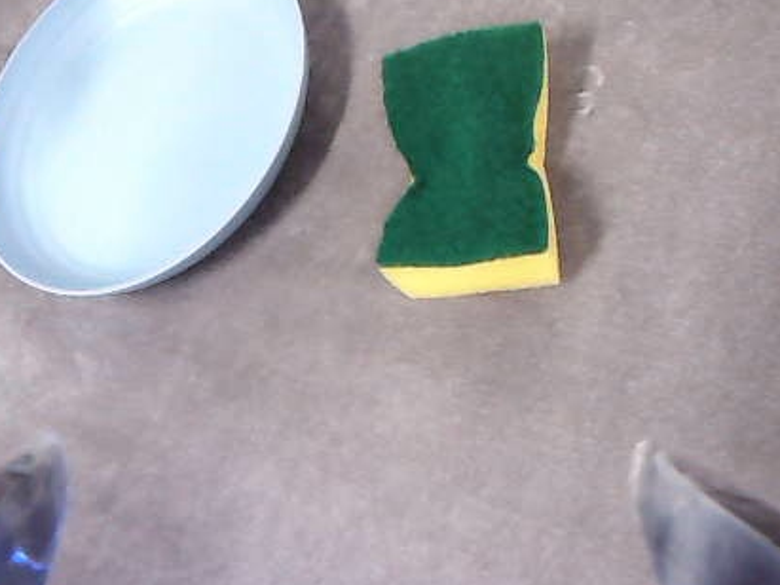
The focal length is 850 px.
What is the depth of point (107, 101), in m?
0.46
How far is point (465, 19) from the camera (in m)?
0.38
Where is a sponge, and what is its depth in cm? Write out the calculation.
Pixel: (473, 223)
Opposite edges: (455, 35), (470, 293)
Span in pixels = sqrt((470 - 455)**2 + (293 - 35)**2) = 258 px
Physical span ~ 10.3 cm
Depth = focal length * physical span / span in pixels = 850 * 10.3 / 258 = 33.9 cm
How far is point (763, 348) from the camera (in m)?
0.29
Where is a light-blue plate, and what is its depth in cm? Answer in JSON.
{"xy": [143, 109], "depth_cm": 44.6}
